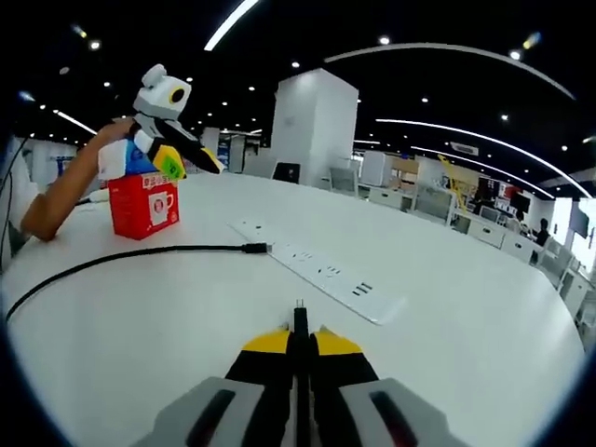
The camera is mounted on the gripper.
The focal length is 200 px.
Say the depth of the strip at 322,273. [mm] Around 206 millimetres.
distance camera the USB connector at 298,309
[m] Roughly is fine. 0.13 metres, roughly.
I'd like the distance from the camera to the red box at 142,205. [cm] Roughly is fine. Roughly 21 centimetres.
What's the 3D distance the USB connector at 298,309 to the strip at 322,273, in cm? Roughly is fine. Roughly 8 centimetres in a straight line.
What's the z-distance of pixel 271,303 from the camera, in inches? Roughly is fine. The depth is 6 inches.
